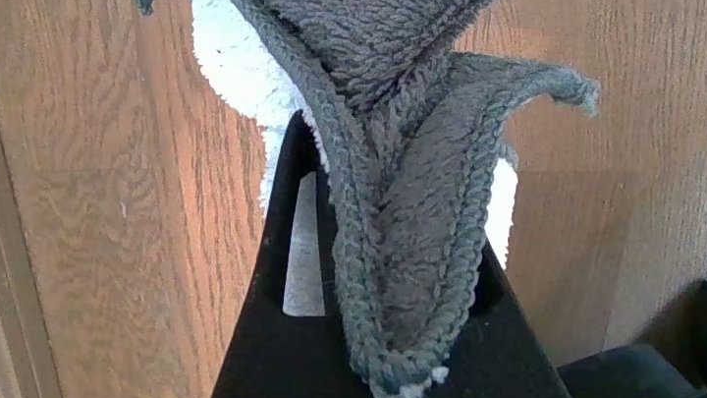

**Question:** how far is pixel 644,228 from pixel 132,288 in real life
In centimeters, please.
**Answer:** about 43.5 cm

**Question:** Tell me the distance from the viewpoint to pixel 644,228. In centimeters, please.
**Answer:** about 54.8 cm

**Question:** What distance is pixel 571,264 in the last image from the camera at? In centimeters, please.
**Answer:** about 56.3 cm

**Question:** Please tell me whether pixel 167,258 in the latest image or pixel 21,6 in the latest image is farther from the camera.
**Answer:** pixel 167,258 in the latest image

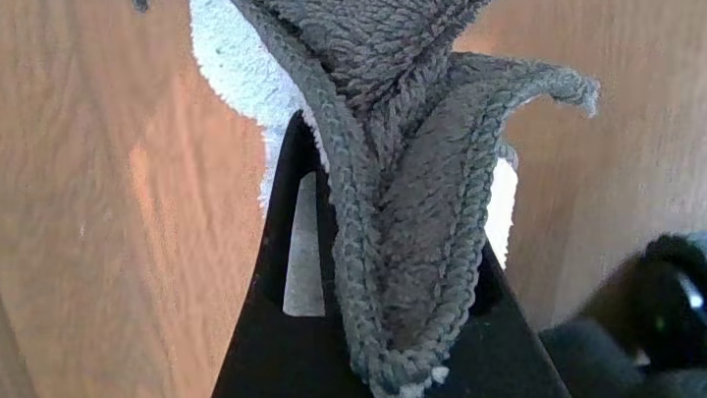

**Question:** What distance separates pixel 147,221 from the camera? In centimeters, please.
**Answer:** about 52.0 cm

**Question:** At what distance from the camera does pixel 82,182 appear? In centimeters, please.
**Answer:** about 49.1 cm

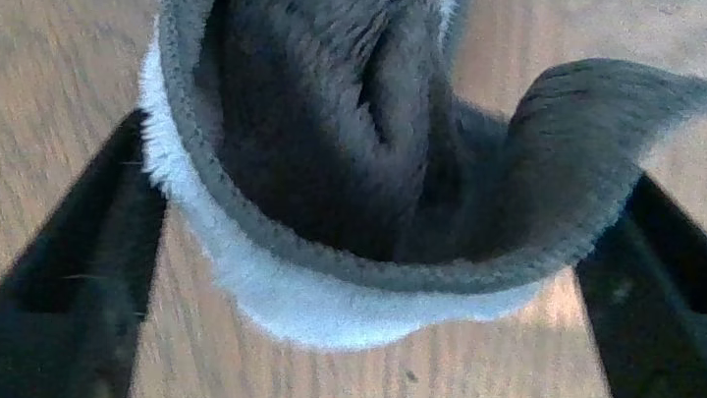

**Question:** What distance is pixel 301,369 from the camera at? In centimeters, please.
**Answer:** about 25.6 cm

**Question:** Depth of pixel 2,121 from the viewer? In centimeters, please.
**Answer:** about 22.0 cm

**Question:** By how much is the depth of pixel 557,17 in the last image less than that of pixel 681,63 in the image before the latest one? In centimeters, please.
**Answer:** 31.3 cm

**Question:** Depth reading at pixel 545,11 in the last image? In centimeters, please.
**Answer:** about 18.9 cm

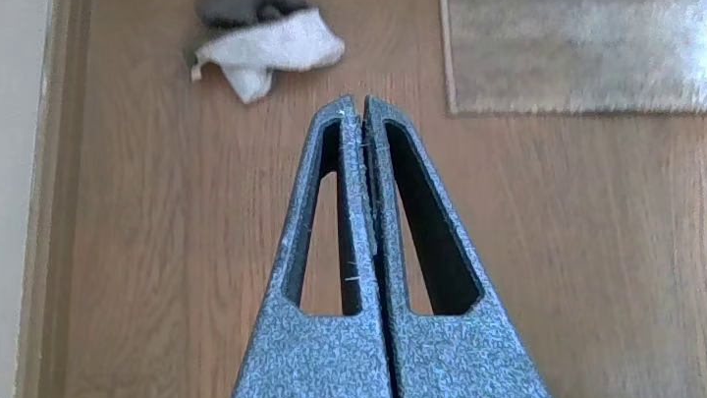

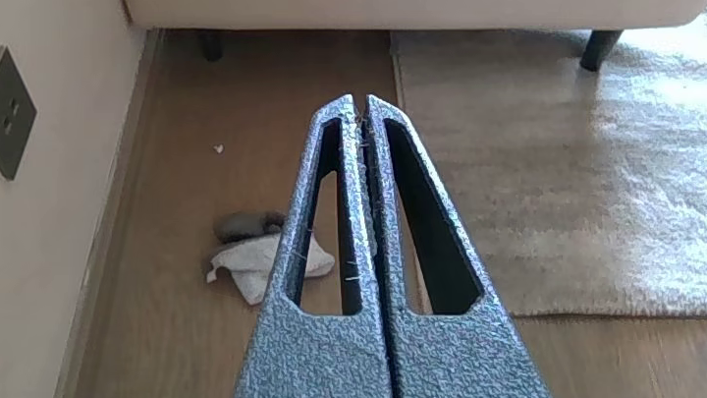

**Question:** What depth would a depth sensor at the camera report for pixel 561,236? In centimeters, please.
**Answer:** about 91.8 cm

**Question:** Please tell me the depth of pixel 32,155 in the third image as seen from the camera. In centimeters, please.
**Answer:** about 22.4 cm

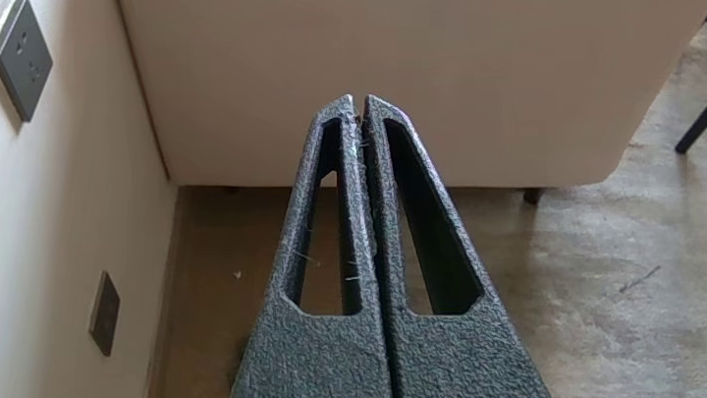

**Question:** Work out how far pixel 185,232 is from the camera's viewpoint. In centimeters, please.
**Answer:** about 131.2 cm

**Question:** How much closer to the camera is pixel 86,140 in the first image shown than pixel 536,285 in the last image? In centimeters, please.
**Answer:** 82.2 cm

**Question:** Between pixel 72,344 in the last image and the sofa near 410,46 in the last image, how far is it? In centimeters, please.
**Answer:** about 60.8 cm

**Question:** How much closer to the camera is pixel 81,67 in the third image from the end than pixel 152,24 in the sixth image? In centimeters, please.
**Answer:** 21.0 cm

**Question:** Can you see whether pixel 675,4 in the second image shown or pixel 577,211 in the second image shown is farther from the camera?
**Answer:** pixel 577,211 in the second image shown

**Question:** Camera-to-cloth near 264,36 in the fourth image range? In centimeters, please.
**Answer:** about 64.1 cm

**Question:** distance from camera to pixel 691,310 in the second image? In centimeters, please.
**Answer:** about 51.0 cm

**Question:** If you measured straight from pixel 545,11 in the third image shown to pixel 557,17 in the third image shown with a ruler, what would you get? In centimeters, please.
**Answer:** about 0.4 cm

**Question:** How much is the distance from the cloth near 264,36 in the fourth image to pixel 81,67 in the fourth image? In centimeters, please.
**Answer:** about 21.2 cm

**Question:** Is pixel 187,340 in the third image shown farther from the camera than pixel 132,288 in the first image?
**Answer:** nope

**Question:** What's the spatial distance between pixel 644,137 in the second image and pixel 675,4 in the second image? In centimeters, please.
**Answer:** about 11.0 cm

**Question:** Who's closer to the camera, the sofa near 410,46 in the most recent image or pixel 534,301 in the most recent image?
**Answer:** the sofa near 410,46 in the most recent image

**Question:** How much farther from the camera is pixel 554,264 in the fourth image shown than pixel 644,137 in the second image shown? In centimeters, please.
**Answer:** 15.9 cm

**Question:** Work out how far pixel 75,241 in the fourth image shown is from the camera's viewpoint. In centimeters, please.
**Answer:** about 66.1 cm

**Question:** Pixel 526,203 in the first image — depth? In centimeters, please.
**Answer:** about 53.2 cm

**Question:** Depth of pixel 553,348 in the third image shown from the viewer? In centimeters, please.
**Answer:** about 24.3 cm

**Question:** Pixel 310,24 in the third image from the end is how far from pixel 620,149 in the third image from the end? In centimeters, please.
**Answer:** about 36.0 cm

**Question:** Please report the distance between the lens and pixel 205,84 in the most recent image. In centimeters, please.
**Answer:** about 98.8 cm

